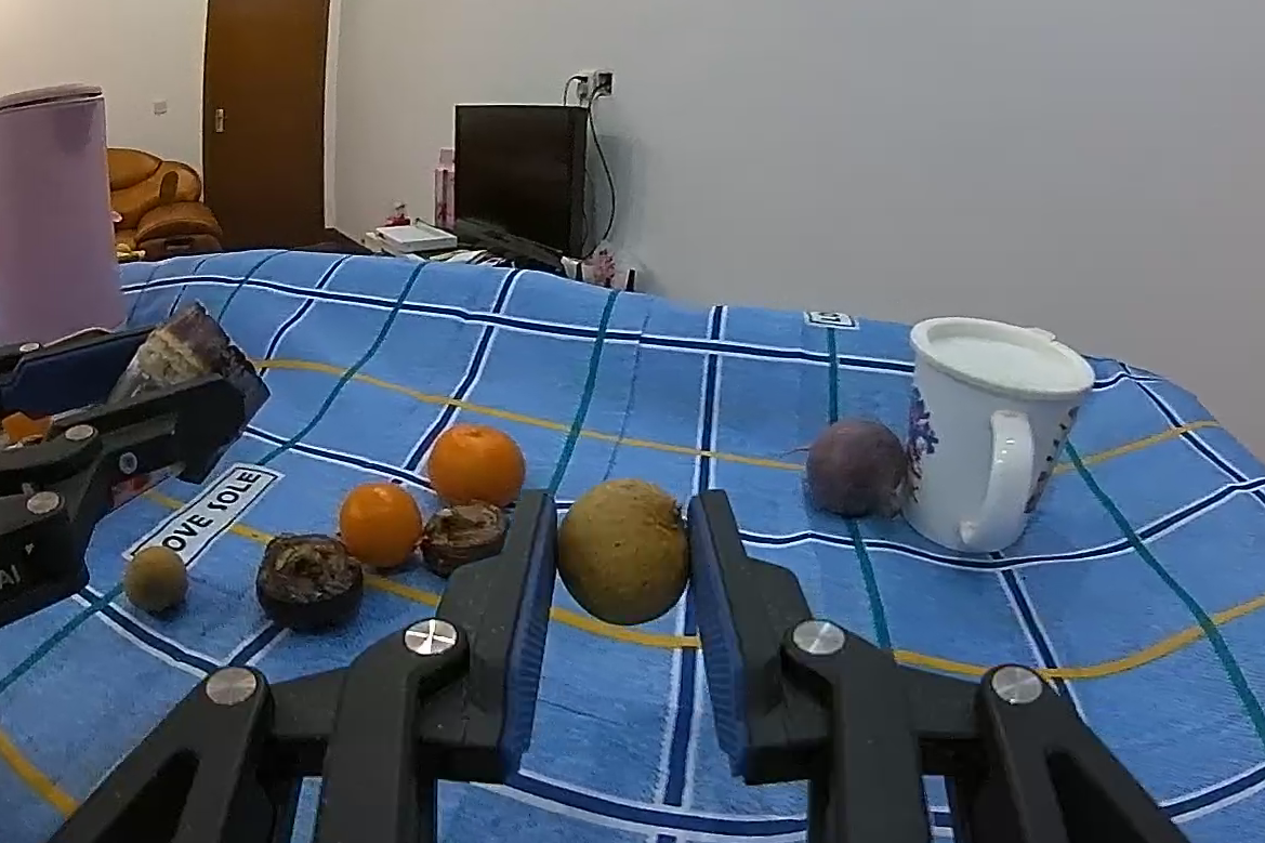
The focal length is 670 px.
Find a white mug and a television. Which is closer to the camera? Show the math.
White mug: pixel (996, 396), depth: about 25.4 cm
Television: pixel (521, 181), depth: about 206.6 cm
Depths: 25.4 < 206.6
Closer: white mug
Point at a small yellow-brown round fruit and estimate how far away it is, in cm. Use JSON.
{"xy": [622, 542], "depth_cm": 10.9}
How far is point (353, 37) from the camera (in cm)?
364.3
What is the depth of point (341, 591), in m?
0.216
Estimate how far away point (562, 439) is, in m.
0.374
